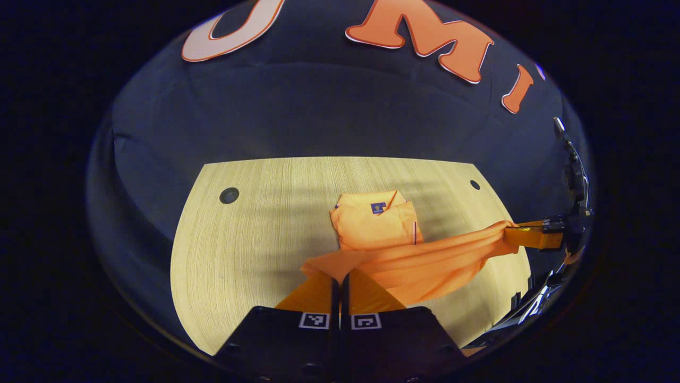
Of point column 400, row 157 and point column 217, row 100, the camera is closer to point column 217, row 100.
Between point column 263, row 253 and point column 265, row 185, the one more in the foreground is point column 263, row 253.
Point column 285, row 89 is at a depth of 330 millimeters.
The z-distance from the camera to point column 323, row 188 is 452 millimeters.
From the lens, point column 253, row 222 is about 354 millimeters away.
